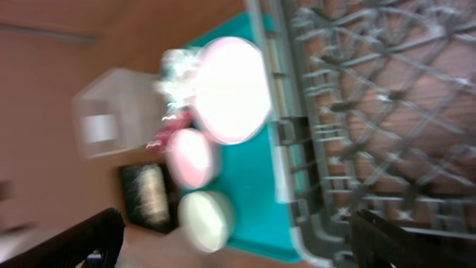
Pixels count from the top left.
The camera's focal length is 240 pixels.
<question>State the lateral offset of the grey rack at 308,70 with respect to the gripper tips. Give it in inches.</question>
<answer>3.7 in right</answer>
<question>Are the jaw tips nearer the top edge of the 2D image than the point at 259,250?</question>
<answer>yes</answer>
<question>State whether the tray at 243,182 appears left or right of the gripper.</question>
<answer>right</answer>
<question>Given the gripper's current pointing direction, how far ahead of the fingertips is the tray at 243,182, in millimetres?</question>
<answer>about 297 mm</answer>
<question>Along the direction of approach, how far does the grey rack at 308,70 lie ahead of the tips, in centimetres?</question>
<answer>about 25.5 cm</answer>
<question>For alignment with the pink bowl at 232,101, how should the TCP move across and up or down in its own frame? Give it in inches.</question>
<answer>0.3 in left / 2.3 in down</answer>
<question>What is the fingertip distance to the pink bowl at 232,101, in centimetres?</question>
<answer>about 34.9 cm</answer>
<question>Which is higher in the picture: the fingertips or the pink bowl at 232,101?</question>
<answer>the pink bowl at 232,101</answer>
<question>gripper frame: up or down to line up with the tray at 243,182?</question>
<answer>down</answer>
